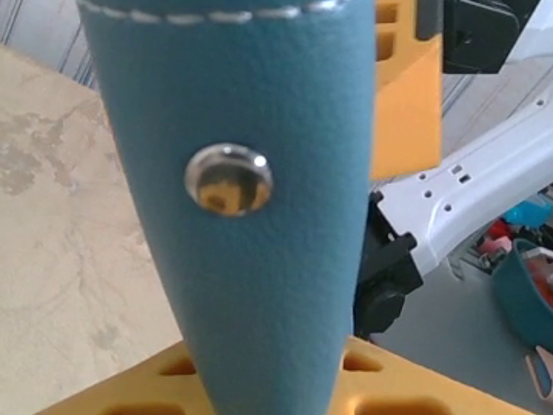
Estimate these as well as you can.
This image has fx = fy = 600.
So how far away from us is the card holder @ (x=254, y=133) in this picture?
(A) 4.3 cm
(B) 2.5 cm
A
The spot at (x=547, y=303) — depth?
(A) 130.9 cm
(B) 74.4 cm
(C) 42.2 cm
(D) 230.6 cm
B
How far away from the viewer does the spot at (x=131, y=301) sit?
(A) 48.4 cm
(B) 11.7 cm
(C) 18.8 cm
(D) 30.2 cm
A
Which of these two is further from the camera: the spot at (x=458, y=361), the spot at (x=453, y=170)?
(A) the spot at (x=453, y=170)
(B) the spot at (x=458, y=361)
B
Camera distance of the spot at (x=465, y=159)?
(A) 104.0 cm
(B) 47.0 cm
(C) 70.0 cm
B
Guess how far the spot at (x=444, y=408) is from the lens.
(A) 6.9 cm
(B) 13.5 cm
A
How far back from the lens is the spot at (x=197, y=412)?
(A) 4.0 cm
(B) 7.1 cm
B
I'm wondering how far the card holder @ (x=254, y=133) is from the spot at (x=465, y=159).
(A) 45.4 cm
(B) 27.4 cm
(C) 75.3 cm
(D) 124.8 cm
A
